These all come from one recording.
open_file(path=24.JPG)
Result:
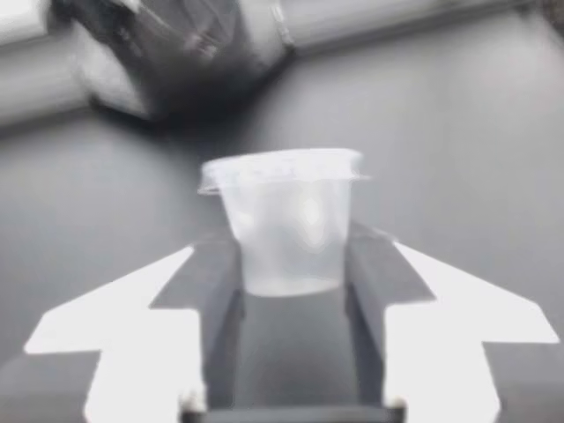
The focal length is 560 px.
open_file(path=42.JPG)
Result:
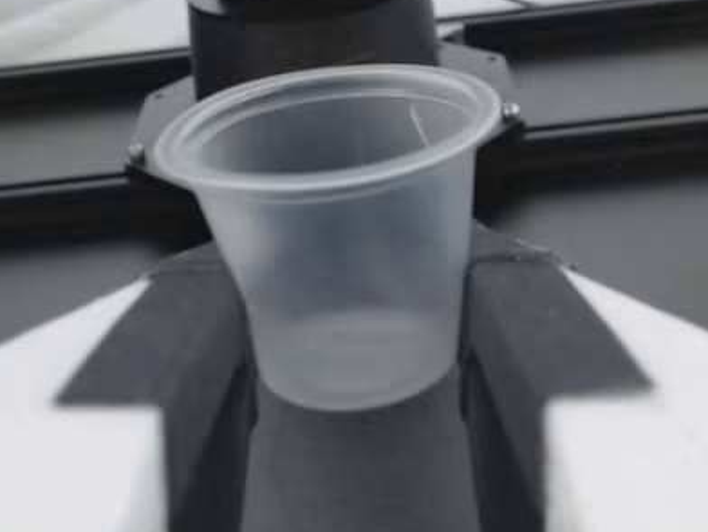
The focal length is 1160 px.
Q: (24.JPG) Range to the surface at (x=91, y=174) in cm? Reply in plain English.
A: The surface at (x=91, y=174) sits about 46.8 cm away.
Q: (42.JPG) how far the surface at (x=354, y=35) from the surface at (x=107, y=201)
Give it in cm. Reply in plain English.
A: About 15.1 cm, straight-line.
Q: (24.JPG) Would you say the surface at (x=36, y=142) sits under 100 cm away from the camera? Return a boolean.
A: True
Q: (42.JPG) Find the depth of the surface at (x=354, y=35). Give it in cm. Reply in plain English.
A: The camera is 51.1 cm from the surface at (x=354, y=35).
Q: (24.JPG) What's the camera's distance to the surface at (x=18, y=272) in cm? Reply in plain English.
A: Close to 40.4 cm.
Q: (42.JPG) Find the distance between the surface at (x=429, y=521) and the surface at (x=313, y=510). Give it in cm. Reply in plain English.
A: Best guess: 3.9 cm.
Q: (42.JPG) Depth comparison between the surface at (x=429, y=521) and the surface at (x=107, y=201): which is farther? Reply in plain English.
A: Looks like the surface at (x=107, y=201).
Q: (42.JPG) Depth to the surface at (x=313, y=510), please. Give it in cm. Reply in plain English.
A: Looks like 39.0 cm.
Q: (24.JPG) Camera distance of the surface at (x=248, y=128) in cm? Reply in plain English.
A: The surface at (x=248, y=128) sits about 47.4 cm away.
